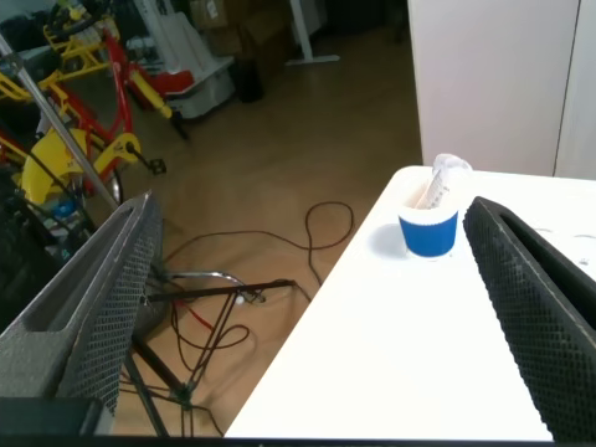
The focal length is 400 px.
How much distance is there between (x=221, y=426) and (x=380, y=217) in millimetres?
941

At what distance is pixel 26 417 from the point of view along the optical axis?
0.191ft

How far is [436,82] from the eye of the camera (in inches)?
44.84

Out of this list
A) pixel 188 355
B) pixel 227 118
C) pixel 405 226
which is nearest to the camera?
pixel 405 226

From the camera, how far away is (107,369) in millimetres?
82

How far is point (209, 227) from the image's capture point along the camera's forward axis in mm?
2070

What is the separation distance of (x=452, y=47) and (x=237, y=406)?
1.20 m

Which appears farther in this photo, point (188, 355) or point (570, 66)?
point (188, 355)

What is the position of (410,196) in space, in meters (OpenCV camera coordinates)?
(0.131, -0.031, 0.479)

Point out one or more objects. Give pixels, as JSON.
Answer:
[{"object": "clear tube", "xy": [445, 184]}]

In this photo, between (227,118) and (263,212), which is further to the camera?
(227,118)

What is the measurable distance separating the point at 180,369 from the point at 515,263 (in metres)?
1.48

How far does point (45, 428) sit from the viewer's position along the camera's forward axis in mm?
57

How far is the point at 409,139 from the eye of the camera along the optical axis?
2150mm

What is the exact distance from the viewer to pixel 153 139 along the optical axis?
3.19 m

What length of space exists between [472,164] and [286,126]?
62.83 inches

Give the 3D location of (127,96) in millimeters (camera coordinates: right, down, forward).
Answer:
(-1118, -833, 2555)

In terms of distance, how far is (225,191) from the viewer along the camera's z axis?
7.491 feet
